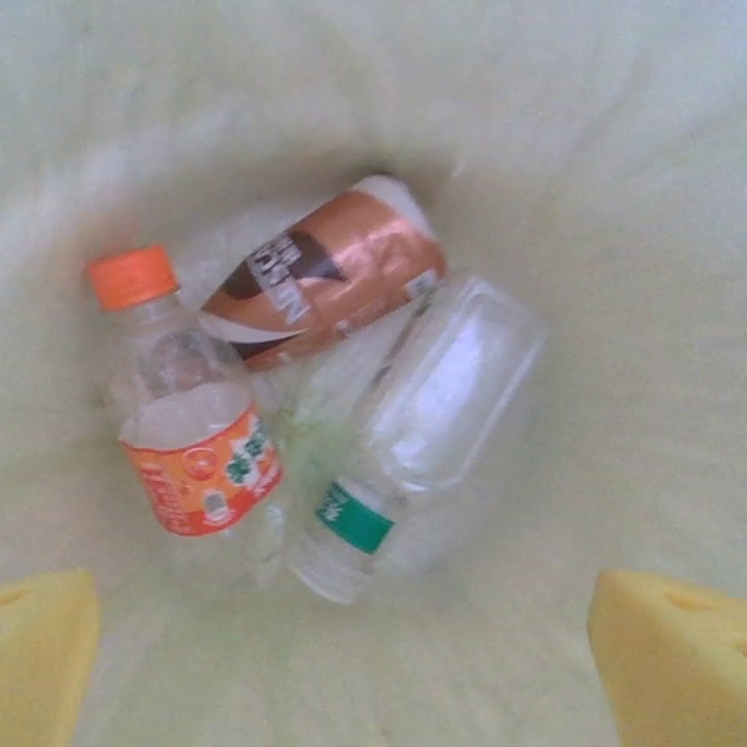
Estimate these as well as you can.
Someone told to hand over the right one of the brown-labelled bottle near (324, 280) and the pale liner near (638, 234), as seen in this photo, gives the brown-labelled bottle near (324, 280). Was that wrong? Yes
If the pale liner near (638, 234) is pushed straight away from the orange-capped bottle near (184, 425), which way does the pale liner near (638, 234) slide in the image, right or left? Right
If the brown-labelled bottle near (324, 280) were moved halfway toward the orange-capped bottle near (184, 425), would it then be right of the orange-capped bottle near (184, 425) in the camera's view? Yes
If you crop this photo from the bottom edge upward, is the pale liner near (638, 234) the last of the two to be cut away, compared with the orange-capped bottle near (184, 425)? Yes
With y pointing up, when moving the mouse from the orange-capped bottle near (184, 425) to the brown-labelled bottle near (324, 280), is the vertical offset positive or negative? Positive
